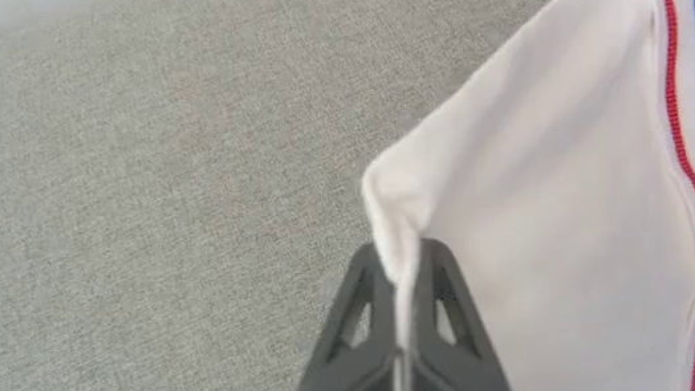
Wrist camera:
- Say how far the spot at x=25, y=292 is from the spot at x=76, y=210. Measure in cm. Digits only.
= 3.6
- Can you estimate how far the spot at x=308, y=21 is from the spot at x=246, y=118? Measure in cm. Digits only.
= 5.7
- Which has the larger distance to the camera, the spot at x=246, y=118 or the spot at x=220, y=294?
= spot at x=246, y=118
